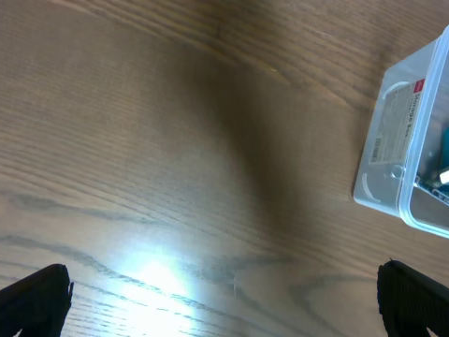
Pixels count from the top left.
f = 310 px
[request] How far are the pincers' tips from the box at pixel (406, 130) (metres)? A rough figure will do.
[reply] 0.24 m
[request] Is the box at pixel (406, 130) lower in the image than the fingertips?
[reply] no
